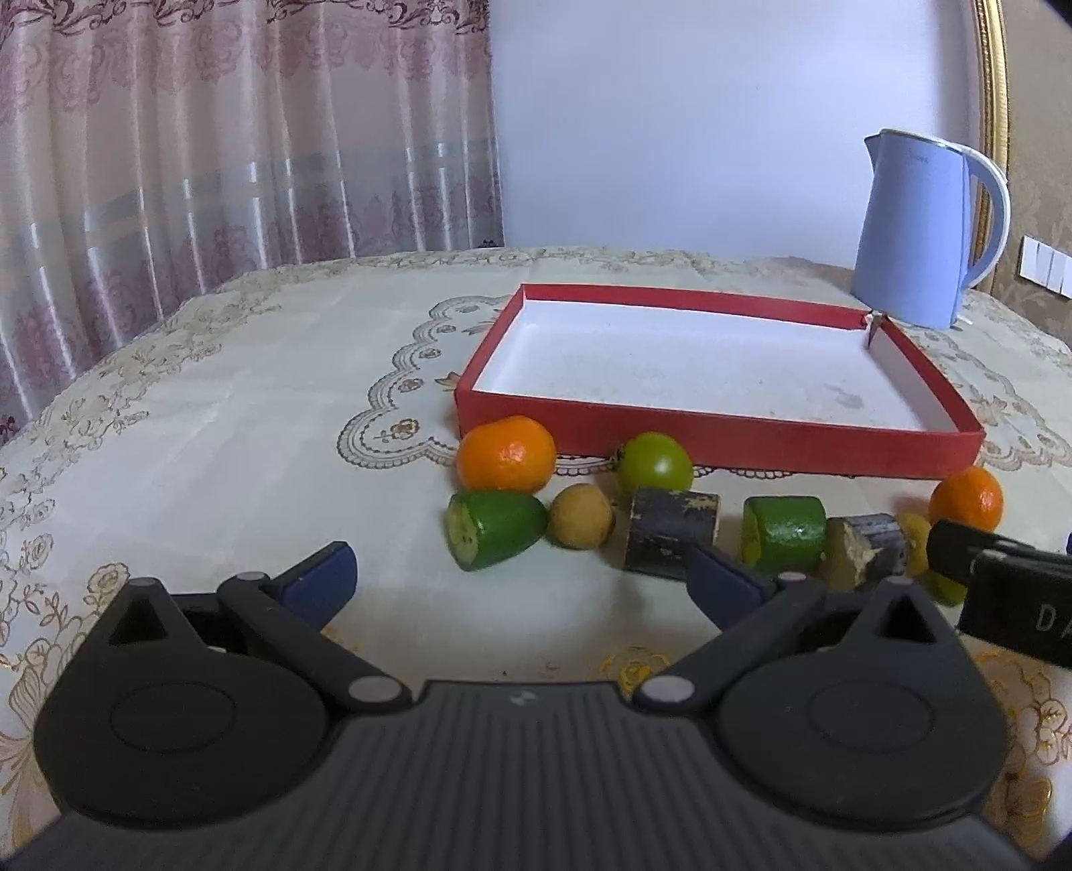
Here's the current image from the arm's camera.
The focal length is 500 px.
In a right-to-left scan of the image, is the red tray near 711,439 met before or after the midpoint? before
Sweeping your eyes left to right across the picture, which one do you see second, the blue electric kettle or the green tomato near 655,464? the blue electric kettle
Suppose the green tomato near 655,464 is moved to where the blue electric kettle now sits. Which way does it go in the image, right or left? right
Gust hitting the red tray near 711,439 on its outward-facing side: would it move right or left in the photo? left
